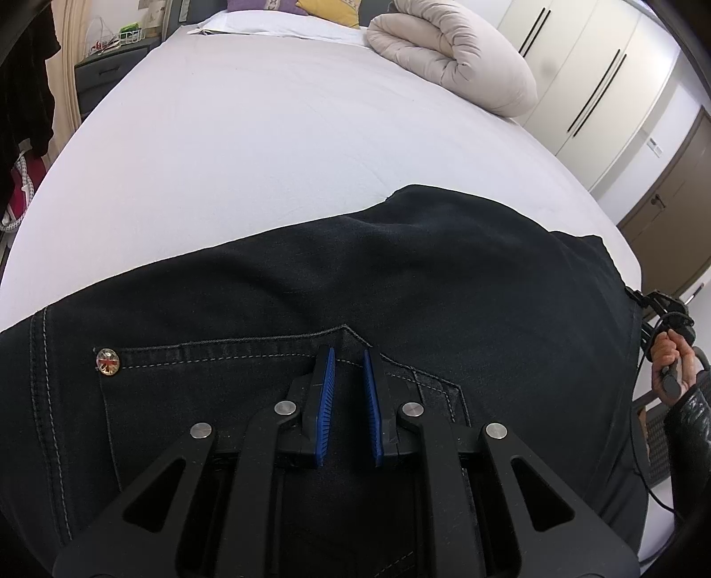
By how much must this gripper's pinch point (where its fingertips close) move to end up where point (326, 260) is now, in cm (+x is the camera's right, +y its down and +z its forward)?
(-1.3, -5.1, 1.0)

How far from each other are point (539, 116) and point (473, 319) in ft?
7.27

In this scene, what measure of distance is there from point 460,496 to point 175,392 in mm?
110

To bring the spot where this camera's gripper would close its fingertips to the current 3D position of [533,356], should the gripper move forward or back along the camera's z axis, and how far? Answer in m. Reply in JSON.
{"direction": "forward", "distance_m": 0.033}

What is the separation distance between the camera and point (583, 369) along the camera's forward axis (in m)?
0.17

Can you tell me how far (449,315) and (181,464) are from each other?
15.1 cm

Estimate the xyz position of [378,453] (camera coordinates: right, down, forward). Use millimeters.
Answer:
(7, 45, 66)

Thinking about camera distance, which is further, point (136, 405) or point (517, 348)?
point (517, 348)

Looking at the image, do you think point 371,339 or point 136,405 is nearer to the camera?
point 136,405

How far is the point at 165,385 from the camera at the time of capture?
9.3 centimetres

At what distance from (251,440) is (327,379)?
40mm

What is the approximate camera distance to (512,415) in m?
0.14

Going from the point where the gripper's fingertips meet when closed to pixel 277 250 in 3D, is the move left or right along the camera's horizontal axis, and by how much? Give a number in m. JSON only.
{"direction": "left", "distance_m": 0.038}

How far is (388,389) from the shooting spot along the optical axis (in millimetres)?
90

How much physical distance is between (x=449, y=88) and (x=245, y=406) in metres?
1.01

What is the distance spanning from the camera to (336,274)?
0.461ft

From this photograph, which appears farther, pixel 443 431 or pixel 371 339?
pixel 371 339

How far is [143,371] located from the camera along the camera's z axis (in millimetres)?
92

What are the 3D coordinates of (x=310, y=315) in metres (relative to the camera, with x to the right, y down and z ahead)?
(-0.020, 0.011, 0.131)

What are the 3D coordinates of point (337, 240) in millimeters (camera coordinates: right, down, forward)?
(-8, -27, 145)

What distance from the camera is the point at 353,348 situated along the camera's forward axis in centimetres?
13.2

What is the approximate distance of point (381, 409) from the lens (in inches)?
3.14

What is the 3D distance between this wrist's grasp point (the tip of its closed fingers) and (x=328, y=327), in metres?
0.02

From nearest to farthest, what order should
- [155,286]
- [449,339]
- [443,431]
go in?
[443,431] → [155,286] → [449,339]

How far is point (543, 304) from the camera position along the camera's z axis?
0.635 feet

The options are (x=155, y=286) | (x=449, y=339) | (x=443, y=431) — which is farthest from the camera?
(x=449, y=339)

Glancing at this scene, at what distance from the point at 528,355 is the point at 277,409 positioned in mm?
172
